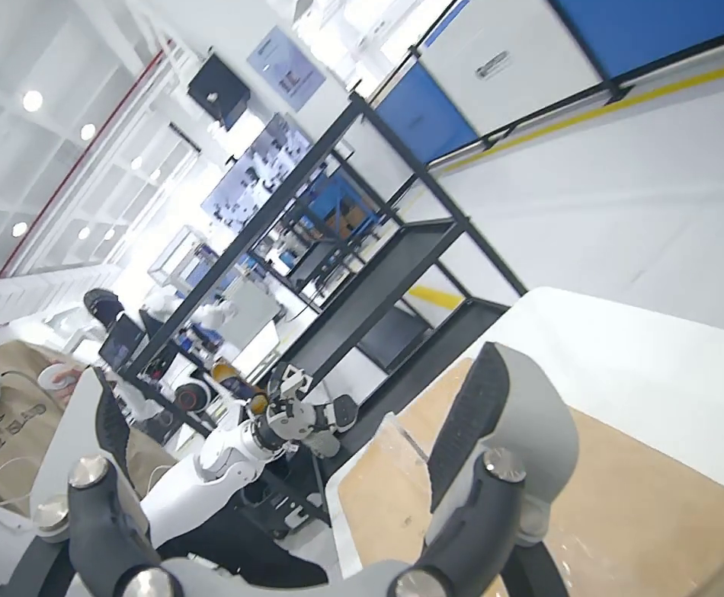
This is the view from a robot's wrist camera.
Determine whether the spot at 338,62 is positioned at a distance of less than 3500 mm from the camera. True or false? False.
Range to the spot at 105,436? Roughly 79 mm.
From this vantage point, how far off is the spot at 358,523? Roughly 387 mm.
does the spot at 317,327 sit closer to the lens than the spot at 272,31 does
True or false? True.
